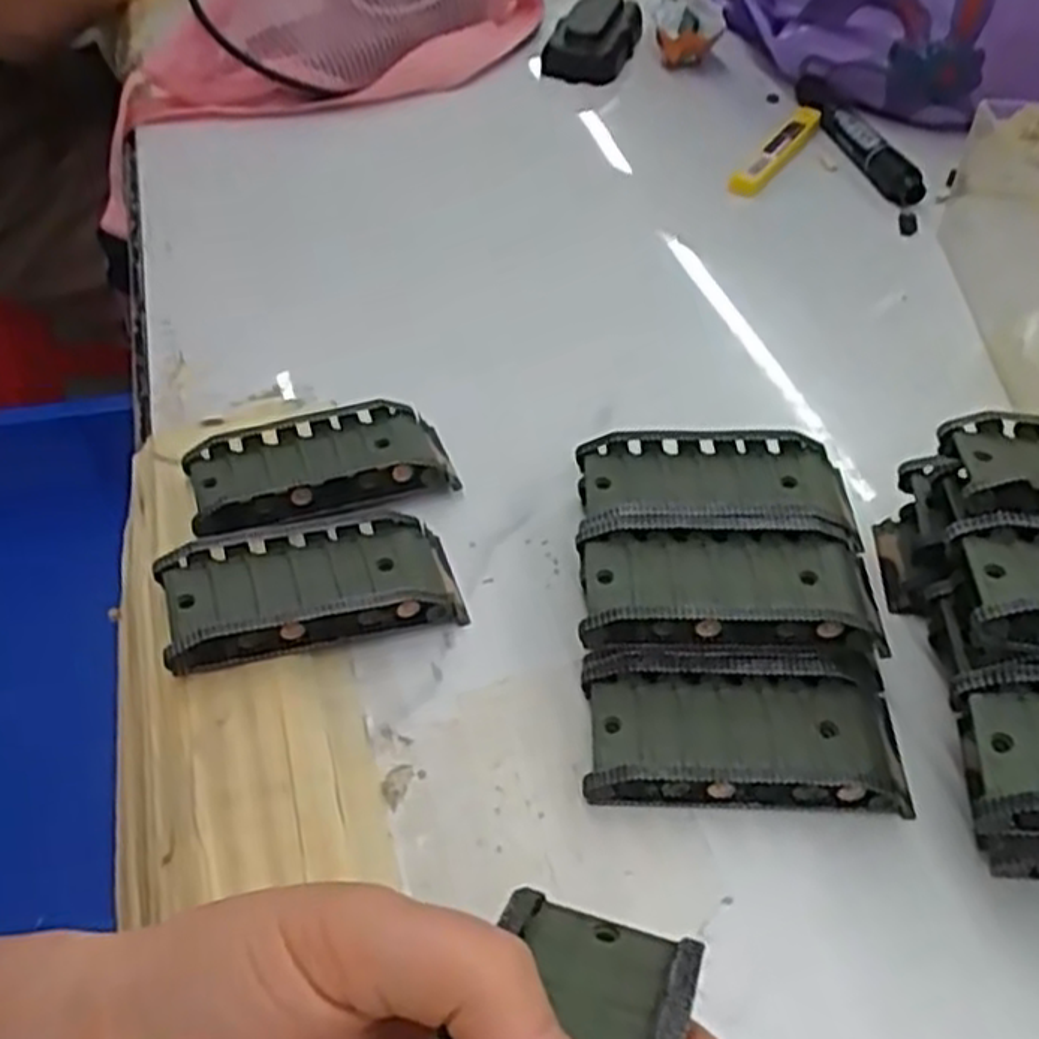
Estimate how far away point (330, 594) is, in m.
0.327
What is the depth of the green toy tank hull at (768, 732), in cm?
30.9
